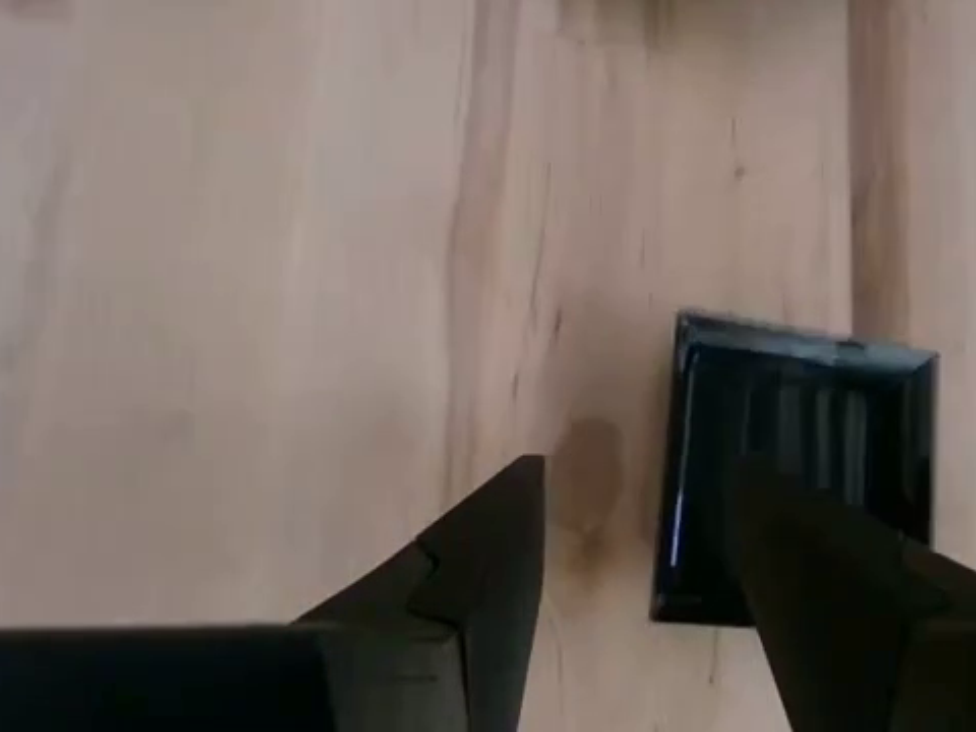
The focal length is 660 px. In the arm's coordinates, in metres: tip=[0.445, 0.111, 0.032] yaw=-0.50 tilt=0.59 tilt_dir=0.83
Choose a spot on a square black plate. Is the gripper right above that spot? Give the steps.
Square black plate: at (796, 397)
Going straight down, the gripper lands at: (604, 485)
Error right in the image ≈ 0.040 m
Error up in the image ≈ 0.020 m
Image right, in the arm's axes = (cos(yaw), sin(yaw)) = (cos(-0.50), sin(-0.50)) = (0.878, -0.479)
Image up, in the arm's axes = (-sin(yaw), cos(yaw)) = (0.479, 0.878)
Move = error right × image right + error up × image up = 0.040 × (0.878, -0.479) + 0.020 × (0.479, 0.878) = (0.045, -0.002) m
Goal = tip + move = (0.445, 0.111) + (0.045, -0.002) = (0.490, 0.109) m
Length of the move = √(0.045² + (-0.002)²) = 0.045 m
Lined up (within 0.02 m)? 0.045 ≥ 0.02, so no
